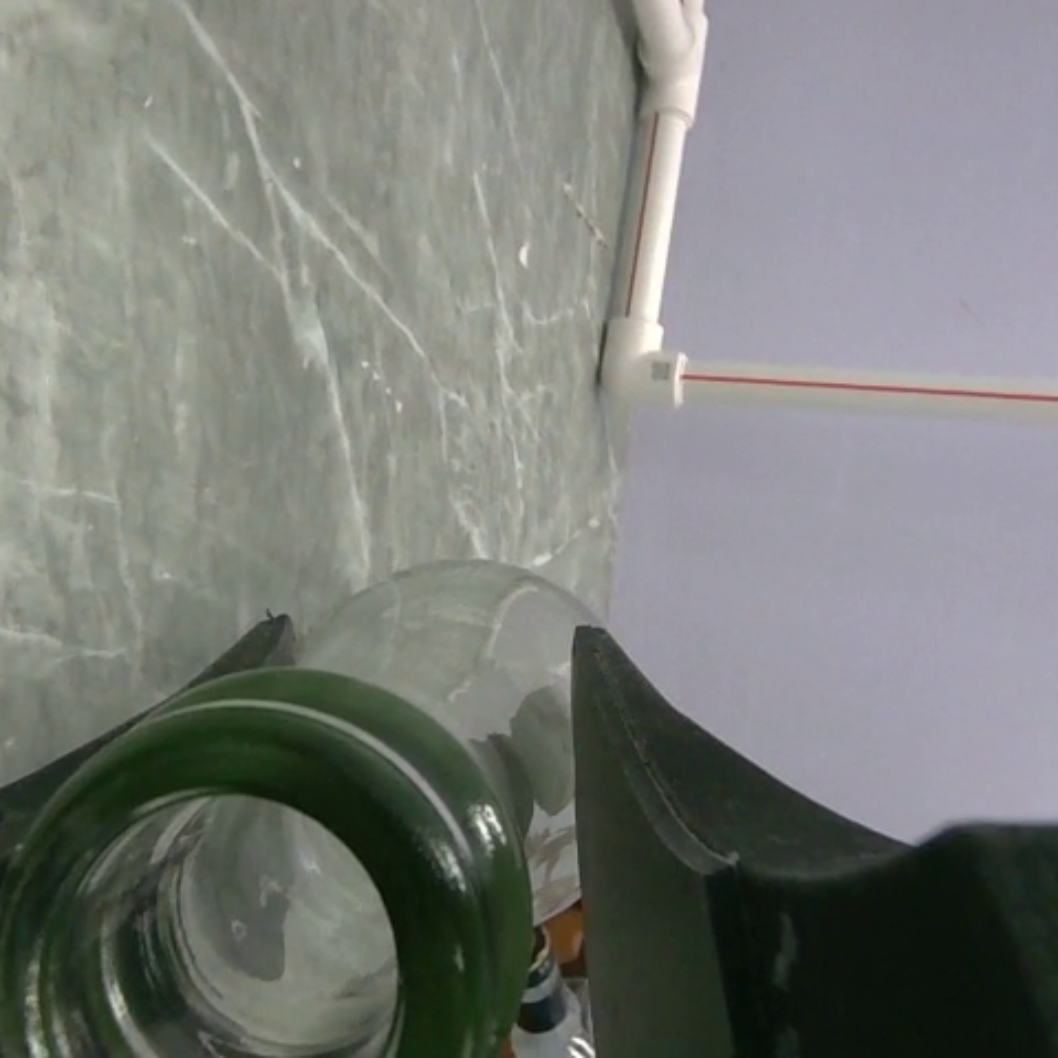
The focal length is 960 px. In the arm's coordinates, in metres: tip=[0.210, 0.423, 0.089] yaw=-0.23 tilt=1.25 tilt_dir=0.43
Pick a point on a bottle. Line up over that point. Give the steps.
Bottle: pixel (303, 787)
Spot straight below the gripper: (26, 579)
Gap right in the image: about -0.060 m, after correcting for the viewing angle (in raw pixels, the point is right of the landing spot)
Gap up in the image: about 0.011 m, after correcting for the viewing angle (in raw pixels, the point is below the landing spot)
Image right, in the arm's axes = (cos(yaw), sin(yaw)) = (cos(-0.23), sin(-0.23)) = (0.974, -0.228)
Image up, in the arm's axes = (-sin(yaw), cos(yaw)) = (0.228, 0.974)
Move = gap right * image right + gap up * image up = -0.060 * (0.974, -0.228) + 0.011 * (0.228, 0.974) = (-0.056, 0.024) m
New position = tip + move = (0.210, 0.423) + (-0.056, 0.024) = (0.154, 0.447) m
Length of the move = sqrt((-0.056)^2 + 0.024^2) = 0.061 m
Already lined up (within 0.02 m)? 0.061 >= 0.02, so no
